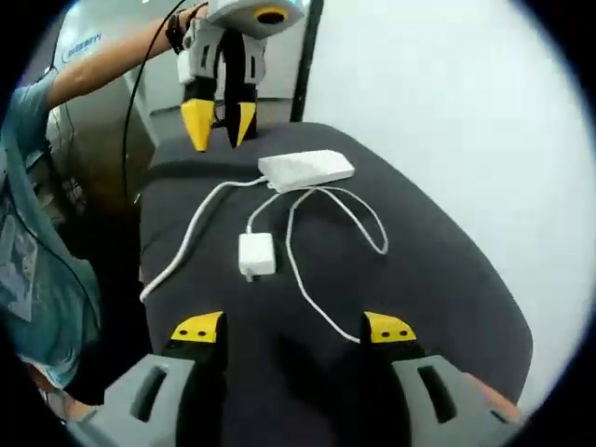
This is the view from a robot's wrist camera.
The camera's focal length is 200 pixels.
### dist the spot at pixel (x=325, y=191) to the spot at pixel (x=328, y=228)?
A. 10.3 centimetres
B. 6.1 centimetres
A

### dist the spot at pixel (x=414, y=285) to the spot at pixel (x=150, y=326)?
A. 38.0 centimetres
B. 8.3 centimetres
C. 17.7 centimetres
A

### dist the spot at pixel (x=277, y=315) to the spot at pixel (x=194, y=302)?
A. 48.3 centimetres
B. 10.2 centimetres
C. 4.7 centimetres
D. 22.2 centimetres
B

### Let me know the depth of the spot at pixel (x=432, y=244).
A. 24.1 centimetres
B. 33.9 centimetres
B

